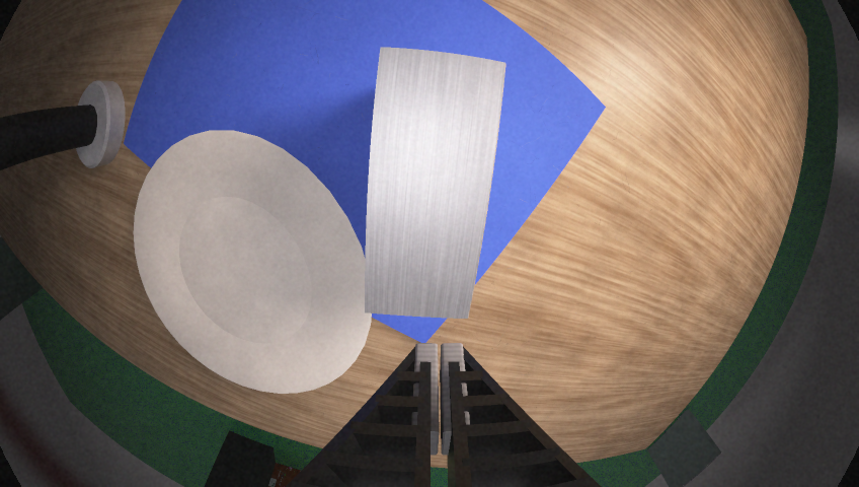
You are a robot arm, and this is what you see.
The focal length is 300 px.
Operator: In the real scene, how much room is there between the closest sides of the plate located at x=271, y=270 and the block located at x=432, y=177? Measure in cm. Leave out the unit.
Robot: 0.8
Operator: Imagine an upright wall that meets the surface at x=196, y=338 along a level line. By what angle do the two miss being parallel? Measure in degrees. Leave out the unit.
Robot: 69
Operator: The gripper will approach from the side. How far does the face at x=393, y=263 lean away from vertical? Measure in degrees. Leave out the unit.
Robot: 90
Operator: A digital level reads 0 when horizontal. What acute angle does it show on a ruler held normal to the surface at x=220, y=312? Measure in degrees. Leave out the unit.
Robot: 90
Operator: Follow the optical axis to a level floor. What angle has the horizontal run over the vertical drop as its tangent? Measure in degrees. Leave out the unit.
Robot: 21
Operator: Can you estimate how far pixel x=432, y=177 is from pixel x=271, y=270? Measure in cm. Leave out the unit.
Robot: 16.5
